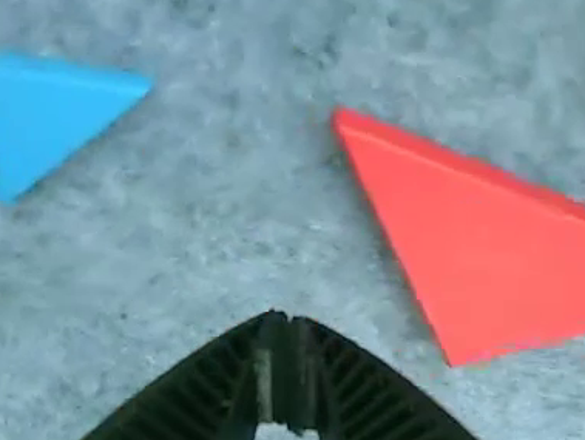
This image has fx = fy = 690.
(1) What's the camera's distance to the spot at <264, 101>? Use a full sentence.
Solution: In this image, the depth of the spot at <264, 101> is roughly 0.143 m.
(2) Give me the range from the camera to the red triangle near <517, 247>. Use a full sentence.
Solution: The image puts the red triangle near <517, 247> at a depth of 0.144 m.
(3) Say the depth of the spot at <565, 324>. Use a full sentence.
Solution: The spot at <565, 324> is at a depth of 0.154 m.
